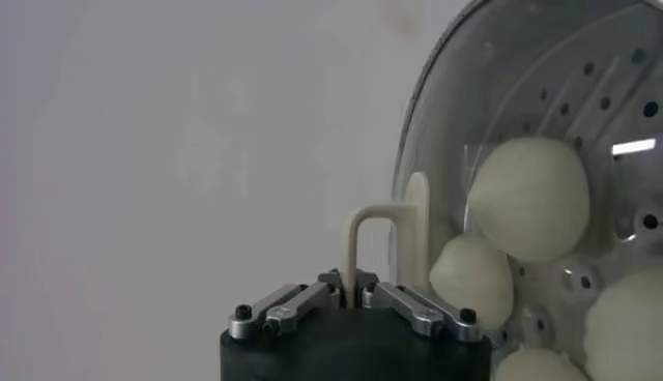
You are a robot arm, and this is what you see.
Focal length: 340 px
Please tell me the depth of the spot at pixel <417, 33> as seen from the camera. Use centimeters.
approximately 51.2 cm

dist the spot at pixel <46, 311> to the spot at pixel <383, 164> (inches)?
approximately 19.8 in

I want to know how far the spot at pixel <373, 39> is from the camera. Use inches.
approximately 19.9 in

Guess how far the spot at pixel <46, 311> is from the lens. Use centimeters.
approximately 45.4 cm

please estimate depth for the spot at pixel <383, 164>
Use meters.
approximately 0.504 m

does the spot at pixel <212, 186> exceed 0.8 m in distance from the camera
no

